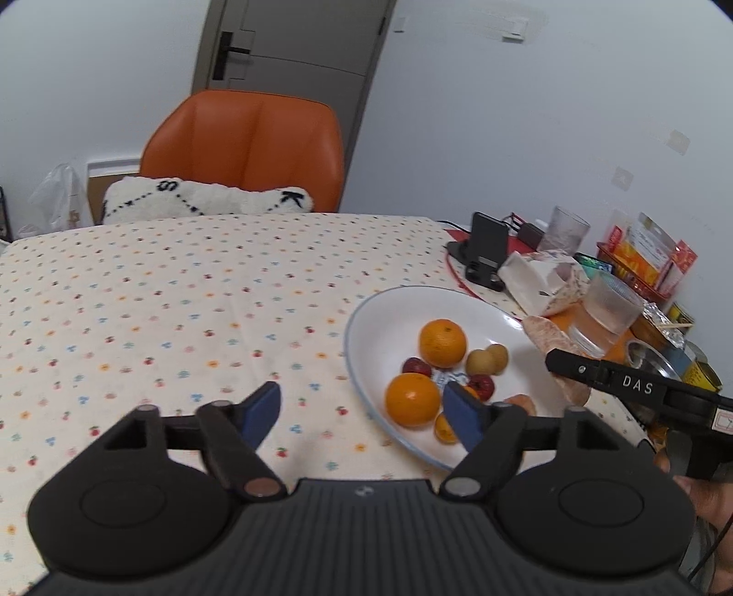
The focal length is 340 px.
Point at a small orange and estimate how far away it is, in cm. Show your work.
Location: (411, 396)
Edge pixels: (412, 372), (412, 427)
Size in pixels = 427 - 372 = 55 px
Physical size: about 3.7 cm
Distance from the camera = focal length * physical size / size in pixels = 340 * 3.7 / 55 = 22.9 cm
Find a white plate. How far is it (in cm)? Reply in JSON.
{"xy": [383, 329], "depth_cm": 29.1}
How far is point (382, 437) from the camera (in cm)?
22.9
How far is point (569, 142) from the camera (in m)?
0.76
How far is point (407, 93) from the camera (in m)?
1.31
